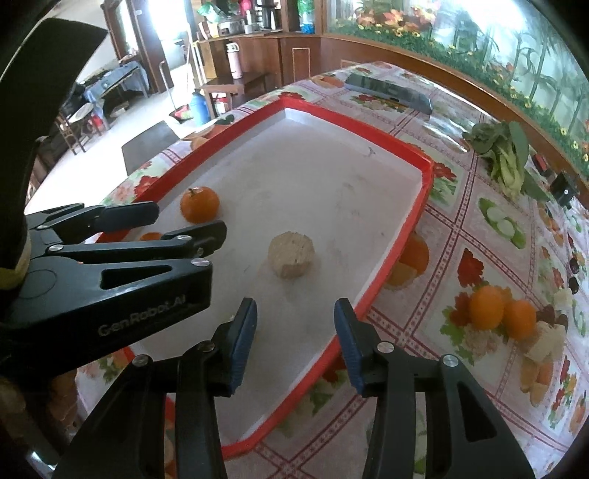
**Question:** Judging by depth only, is the surface at <259, 57> nearer to the viewer than the surface at <124, 97>?
[1] No
[2] Yes
**Answer:** [2]

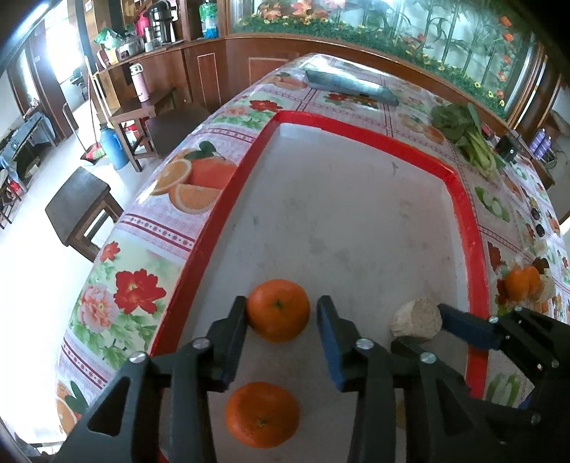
**Question:** Judging by depth only, is the surface at <404, 314> nearer to the viewer than the surface at <323, 103>?
[1] Yes
[2] No
**Answer:** [1]

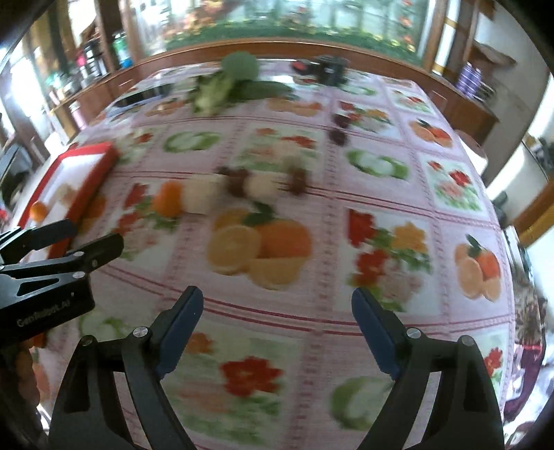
**Question:** Judging by depth only, is the surface at <113, 102> nearer to the viewer than the surface at <134, 135>?
[1] No
[2] Yes
**Answer:** [1]

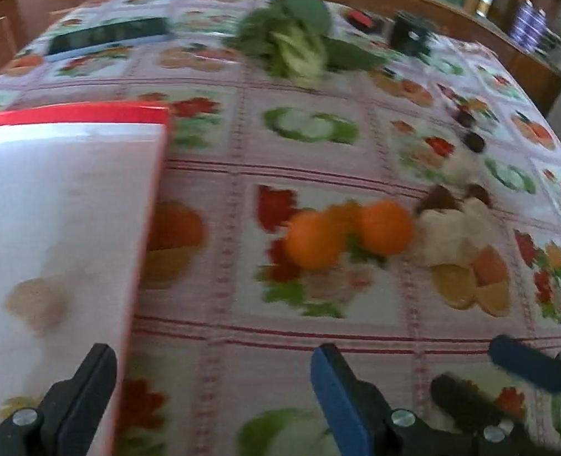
**Question:** Judging by depth only, is the surface at <218, 118> nearer to the viewer than the surface at <422, 93>?
[1] No
[2] Yes
**Answer:** [2]

